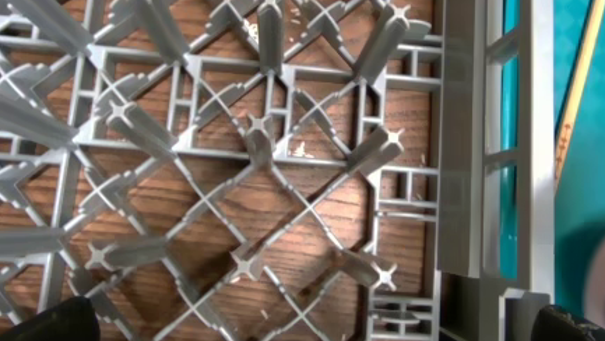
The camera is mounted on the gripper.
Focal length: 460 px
Length of the straight line joining the dish rack at (218, 119) and the surface at (398, 337) in inches? Use a full sentence. Answer: Taking depth into account, the dish rack at (218, 119) and the surface at (398, 337) are 6.1 in apart.
distance from camera to the dish rack at (218, 119) in inches? Use a full sentence. Answer: The z-distance from the camera to the dish rack at (218, 119) is 10.1 in.
Distance from camera to the surface at (83, 87) minus distance to the surface at (87, 333): what is it in inches? Use a full sentence. Answer: Along the optical axis, the surface at (83, 87) is offset behind the surface at (87, 333) by 6.1 in.
Could you estimate how much farther the surface at (294, 242) is from the camera than the surface at (558, 327) in inches? Use a full sentence. Answer: The distance from the camera to the surface at (294, 242) exceeds that to the surface at (558, 327) by 6.7 in.
Give me the range from the camera to the surface at (398, 337). I need it in inches. Use a full sentence. Answer: From the lens, the surface at (398, 337) is about 9.4 in away.
